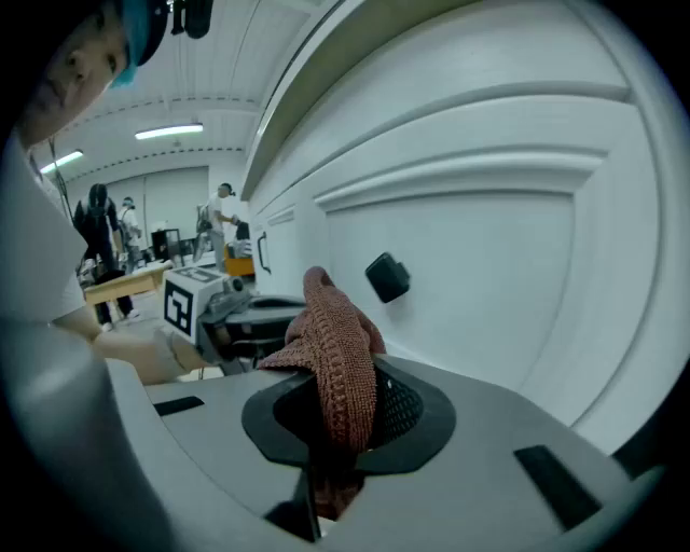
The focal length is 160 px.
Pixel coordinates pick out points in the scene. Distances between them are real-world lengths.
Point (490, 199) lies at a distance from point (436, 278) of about 2 in.
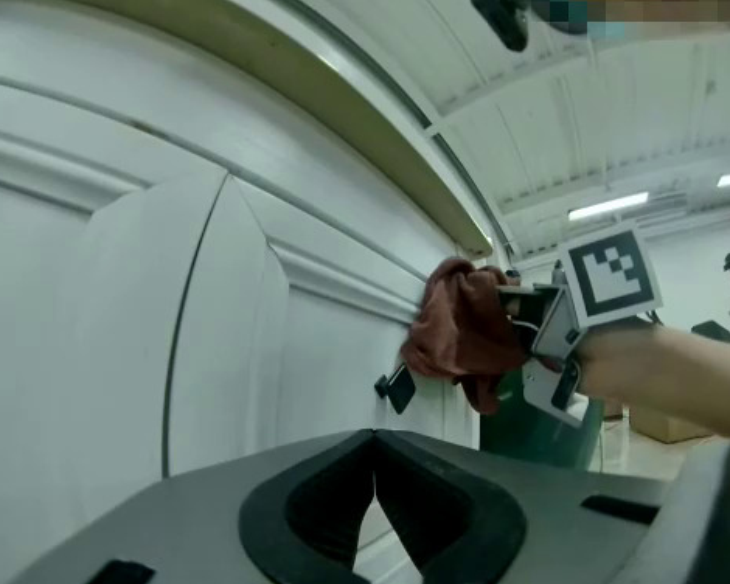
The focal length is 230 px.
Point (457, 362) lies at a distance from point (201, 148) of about 9 in.
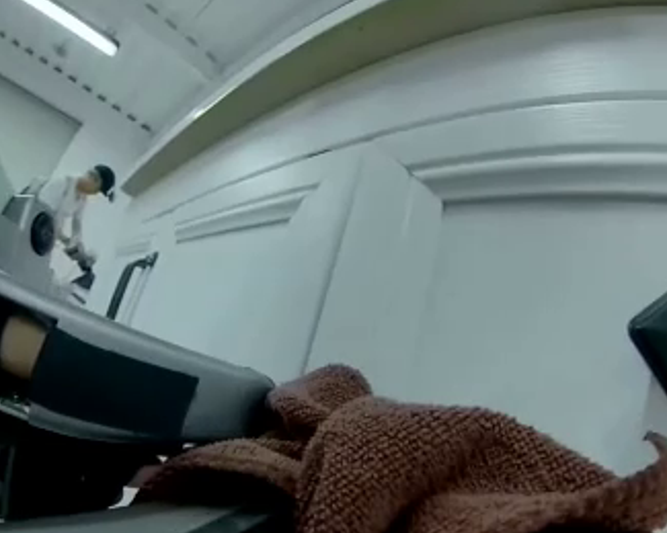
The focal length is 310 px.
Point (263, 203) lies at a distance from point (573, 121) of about 8 in.
